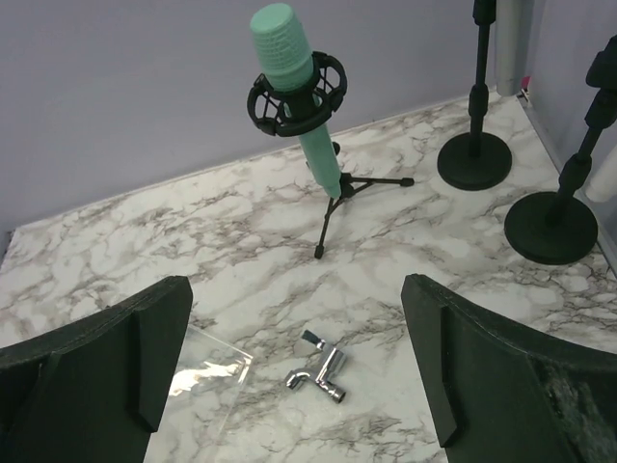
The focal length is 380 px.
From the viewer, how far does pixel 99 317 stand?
0.325ft

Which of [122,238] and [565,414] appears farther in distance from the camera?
[122,238]

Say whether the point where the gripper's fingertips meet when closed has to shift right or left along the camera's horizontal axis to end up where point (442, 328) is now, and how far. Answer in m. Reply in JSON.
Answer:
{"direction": "right", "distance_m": 0.043}

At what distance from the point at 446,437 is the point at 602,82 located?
0.35 metres

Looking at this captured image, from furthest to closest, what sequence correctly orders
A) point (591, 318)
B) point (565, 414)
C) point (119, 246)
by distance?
1. point (119, 246)
2. point (591, 318)
3. point (565, 414)

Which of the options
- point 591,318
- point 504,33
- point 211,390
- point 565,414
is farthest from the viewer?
point 211,390

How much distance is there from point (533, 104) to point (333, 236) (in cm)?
41.4

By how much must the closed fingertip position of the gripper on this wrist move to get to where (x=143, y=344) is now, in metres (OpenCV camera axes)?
(-0.042, 0.012, -0.042)

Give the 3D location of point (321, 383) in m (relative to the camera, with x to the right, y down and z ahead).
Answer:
(0.013, 0.195, 0.491)

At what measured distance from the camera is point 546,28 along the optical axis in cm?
57.5

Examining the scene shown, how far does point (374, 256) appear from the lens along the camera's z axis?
1.898ft

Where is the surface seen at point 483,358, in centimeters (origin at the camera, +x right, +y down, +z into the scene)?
(3.7, 2.7, 8.1)

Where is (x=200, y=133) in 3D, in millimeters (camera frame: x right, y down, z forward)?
(-210, -188, 712)

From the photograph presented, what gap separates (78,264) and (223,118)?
42.2cm

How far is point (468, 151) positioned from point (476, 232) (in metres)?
0.14

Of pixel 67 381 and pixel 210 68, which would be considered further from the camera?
pixel 210 68

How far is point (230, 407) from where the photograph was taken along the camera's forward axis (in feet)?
1.74

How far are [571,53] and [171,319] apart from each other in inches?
24.83

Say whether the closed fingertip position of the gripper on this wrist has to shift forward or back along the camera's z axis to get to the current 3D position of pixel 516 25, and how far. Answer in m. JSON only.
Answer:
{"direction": "forward", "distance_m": 0.215}

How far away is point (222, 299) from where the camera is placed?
0.62m

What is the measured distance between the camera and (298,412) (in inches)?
19.72

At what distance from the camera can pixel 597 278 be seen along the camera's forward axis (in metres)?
0.47

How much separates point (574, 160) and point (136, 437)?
46.6 cm

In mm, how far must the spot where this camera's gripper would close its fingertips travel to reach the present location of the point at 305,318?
427

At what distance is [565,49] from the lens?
53.1 cm

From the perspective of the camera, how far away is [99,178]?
0.79 metres

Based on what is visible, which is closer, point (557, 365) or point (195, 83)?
point (557, 365)
